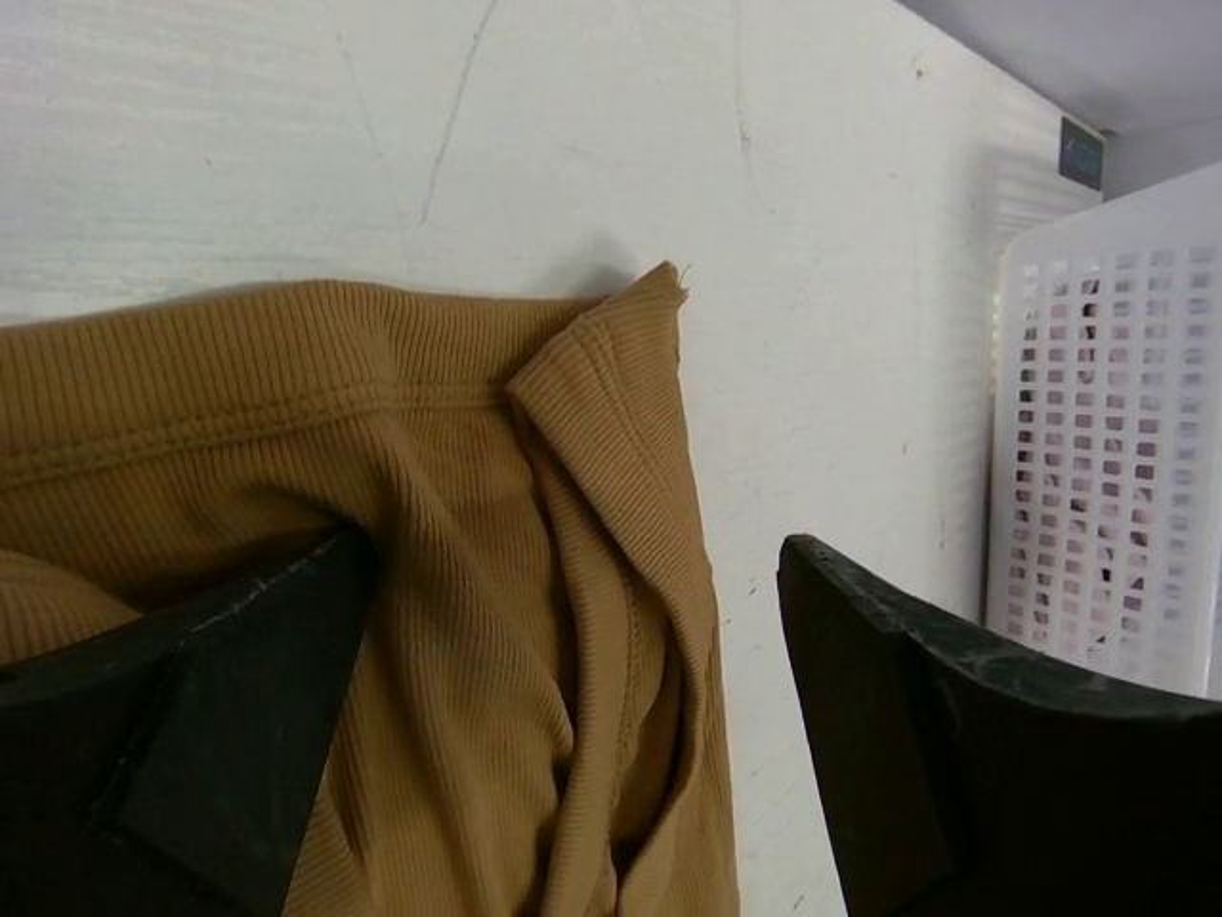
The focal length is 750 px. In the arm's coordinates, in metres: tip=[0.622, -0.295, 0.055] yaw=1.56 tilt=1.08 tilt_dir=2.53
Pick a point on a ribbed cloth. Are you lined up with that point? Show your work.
Ribbed cloth: at (527, 765)
Going straight down, the gripper lands at: (478, 533)
Offset right in the image: about 0.012 m
Offset up in the image: about -0.058 m
Image right, in the arm's axes = (cos(yaw), sin(yaw)) = (cos(1.56), sin(1.56)) = (0.011, 1.000)
Image up, in the arm's axes = (-sin(yaw), cos(yaw)) = (-1.000, 0.011)
Move = offset right * image right + offset up * image up = 0.012 * (0.011, 1.000) + (-0.058) * (-1.000, 0.011) = (0.058, 0.011) m
Goal = tip + move = (0.622, -0.295) + (0.058, 0.011) = (0.680, -0.284) m
Length of the move = sqrt(0.058^2 + 0.011^2) = 0.059 m
Lined up (within 0.02 m)? 0.059 >= 0.02, so no
